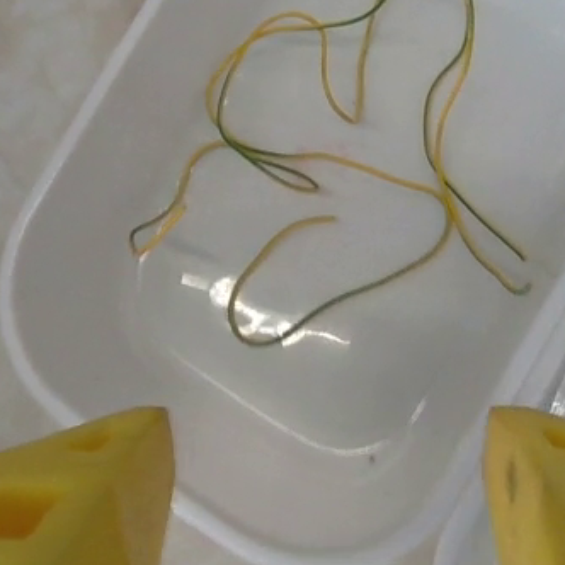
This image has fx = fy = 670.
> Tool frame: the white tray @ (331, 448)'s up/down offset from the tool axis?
down 125 mm
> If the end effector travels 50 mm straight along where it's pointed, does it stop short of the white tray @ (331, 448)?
yep
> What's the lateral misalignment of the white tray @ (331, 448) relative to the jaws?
right 2 mm
